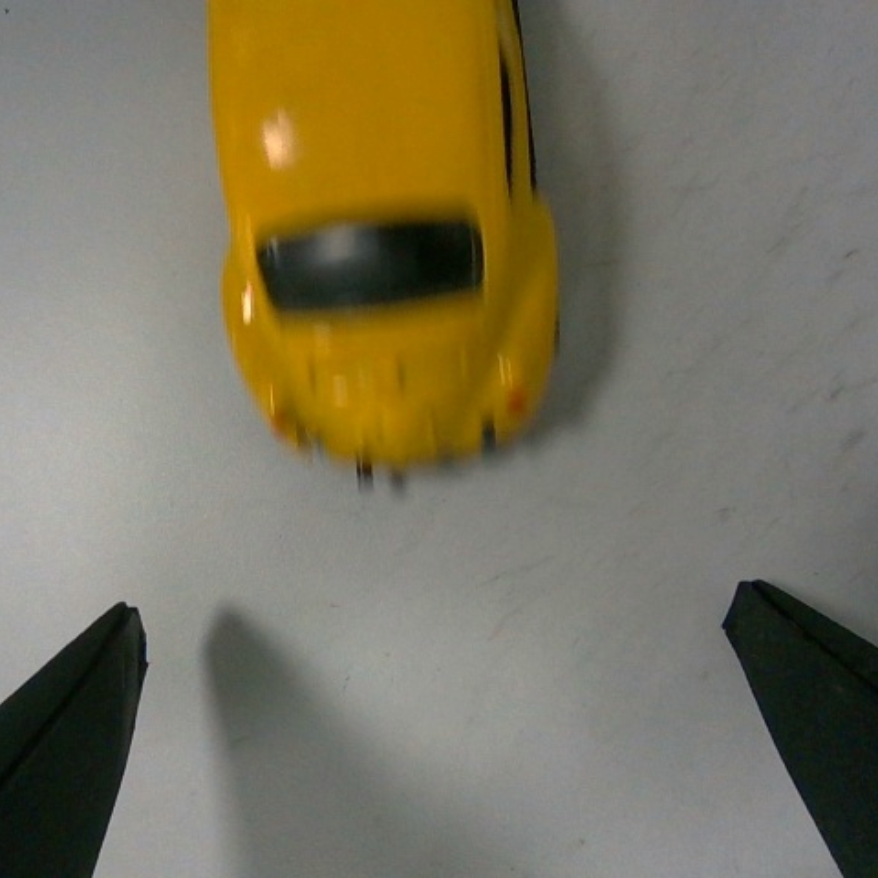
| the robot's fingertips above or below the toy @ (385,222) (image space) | below |
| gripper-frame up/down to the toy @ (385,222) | 5.1 centimeters up |
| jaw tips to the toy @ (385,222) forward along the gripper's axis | 0.7 centimeters |
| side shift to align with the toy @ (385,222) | 0.4 centimeters to the left |
